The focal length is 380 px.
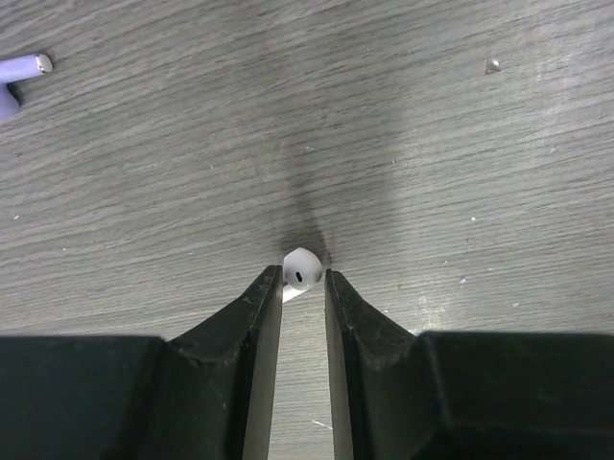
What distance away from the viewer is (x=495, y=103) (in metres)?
0.11

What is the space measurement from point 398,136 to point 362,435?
8.8 centimetres

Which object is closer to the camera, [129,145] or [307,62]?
[307,62]

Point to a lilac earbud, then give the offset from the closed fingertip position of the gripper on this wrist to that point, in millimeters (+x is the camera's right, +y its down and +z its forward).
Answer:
(21, 71), offset (-88, -67, -32)

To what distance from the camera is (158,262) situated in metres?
0.16

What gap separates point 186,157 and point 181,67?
0.100ft

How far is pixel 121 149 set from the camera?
134 mm

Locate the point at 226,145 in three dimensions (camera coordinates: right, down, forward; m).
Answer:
(-0.028, -0.030, 0.129)

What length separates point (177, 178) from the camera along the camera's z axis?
0.454ft

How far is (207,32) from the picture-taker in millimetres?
110

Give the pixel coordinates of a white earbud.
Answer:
(301, 267)

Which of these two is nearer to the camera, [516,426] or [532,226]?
[516,426]

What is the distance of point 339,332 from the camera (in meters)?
0.09

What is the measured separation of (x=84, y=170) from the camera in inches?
5.52

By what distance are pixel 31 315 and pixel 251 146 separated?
0.16m

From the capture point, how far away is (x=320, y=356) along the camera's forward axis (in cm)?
18.7

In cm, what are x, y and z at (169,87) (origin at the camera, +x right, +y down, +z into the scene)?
(-4.4, -4.6, 12.0)
